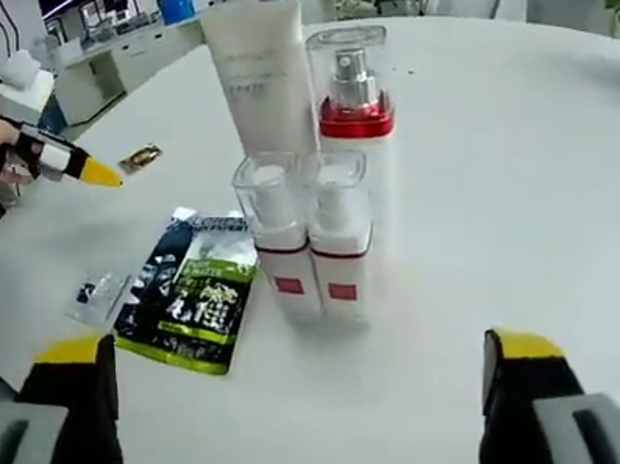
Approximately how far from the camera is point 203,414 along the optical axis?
178mm

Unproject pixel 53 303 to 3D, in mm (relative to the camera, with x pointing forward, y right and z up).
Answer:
(258, -261, -84)

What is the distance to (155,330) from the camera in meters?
0.226

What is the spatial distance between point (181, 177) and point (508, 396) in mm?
389

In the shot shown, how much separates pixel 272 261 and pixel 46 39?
167.78 inches

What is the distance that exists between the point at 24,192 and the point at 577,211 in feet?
2.751

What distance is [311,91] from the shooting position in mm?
157

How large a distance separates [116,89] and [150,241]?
3.835 meters

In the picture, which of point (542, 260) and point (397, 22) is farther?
point (397, 22)

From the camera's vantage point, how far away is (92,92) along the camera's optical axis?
9.456 feet

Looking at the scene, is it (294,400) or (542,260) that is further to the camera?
(542,260)

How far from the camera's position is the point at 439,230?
25.5 centimetres

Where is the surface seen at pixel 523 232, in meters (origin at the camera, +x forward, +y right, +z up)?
(0.234, 0.179, -0.005)

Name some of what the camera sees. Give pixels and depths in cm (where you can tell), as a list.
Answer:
- white tube (260, 77): 15.4 cm
- small clear sachet (97, 291)
- gold foil packet (141, 155): 44.6 cm
- round white table (538, 210): 24.5 cm

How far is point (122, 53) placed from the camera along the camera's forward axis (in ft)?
7.559

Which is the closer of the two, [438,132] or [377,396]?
[377,396]

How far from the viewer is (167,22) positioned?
2.207 m

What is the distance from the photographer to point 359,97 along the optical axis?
0.145 m
